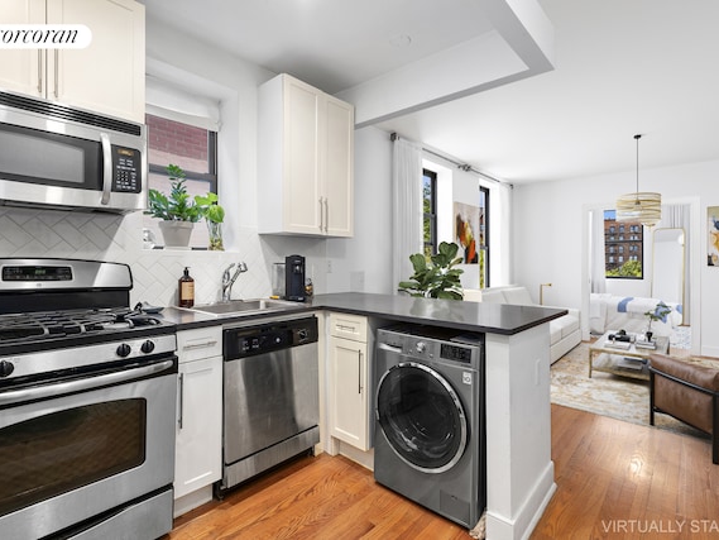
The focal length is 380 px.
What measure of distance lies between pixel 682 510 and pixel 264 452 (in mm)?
2201

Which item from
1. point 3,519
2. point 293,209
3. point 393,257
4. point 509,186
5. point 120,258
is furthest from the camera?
point 509,186

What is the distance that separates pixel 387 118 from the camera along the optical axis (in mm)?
3057

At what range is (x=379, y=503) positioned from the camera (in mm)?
2014

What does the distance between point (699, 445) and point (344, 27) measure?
3678 millimetres

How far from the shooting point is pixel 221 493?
6.63ft

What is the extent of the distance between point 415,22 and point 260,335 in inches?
82.2

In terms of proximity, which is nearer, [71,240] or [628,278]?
[71,240]

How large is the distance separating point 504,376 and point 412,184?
9.86 feet

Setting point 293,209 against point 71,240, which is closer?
point 71,240

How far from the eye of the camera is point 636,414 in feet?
10.5

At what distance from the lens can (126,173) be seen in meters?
1.89

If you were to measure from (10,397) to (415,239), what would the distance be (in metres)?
3.67

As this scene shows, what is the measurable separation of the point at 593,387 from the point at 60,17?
16.0 feet

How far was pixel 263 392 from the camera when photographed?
7.00 ft

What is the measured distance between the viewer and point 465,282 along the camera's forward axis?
18.7ft

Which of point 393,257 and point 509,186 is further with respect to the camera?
point 509,186

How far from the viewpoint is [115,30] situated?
1893mm

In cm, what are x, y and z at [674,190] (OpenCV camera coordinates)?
(454, -115, 554)

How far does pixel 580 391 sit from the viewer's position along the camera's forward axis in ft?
12.4

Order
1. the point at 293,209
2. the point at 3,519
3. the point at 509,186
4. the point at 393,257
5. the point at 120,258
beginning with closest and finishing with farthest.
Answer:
1. the point at 3,519
2. the point at 120,258
3. the point at 293,209
4. the point at 393,257
5. the point at 509,186

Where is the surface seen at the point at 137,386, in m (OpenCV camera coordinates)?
(-0.93, 0.49, 1.61)

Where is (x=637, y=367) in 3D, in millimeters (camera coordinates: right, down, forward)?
(2942, 1030, 4064)
